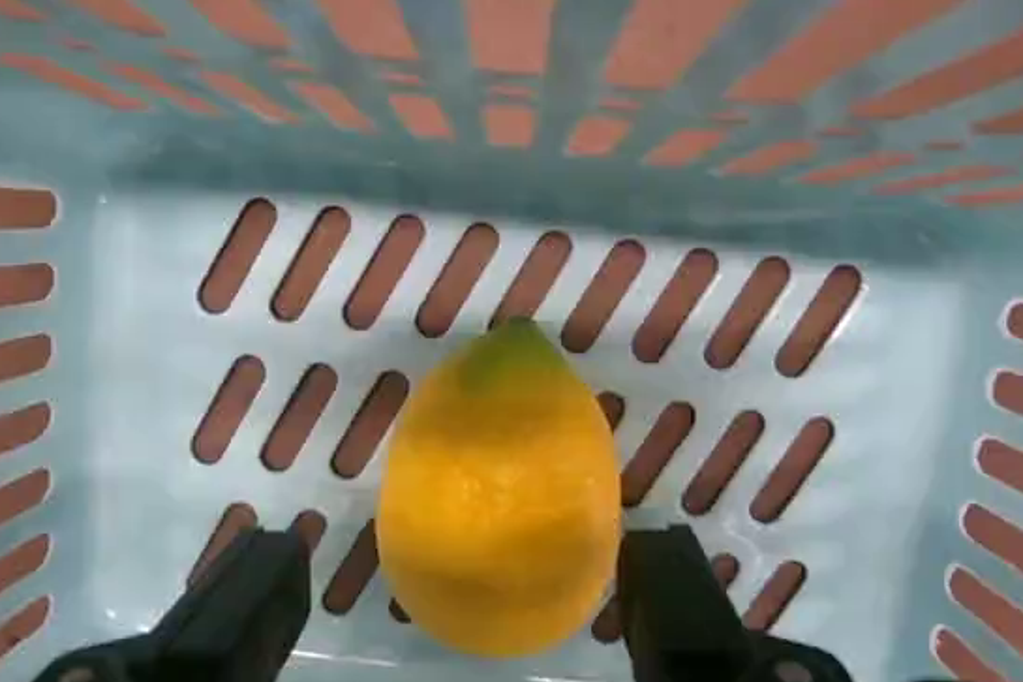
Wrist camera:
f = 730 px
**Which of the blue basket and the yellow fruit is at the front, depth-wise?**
The blue basket is nearer the lens.

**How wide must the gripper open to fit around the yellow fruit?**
Somewhere near 0.060m.

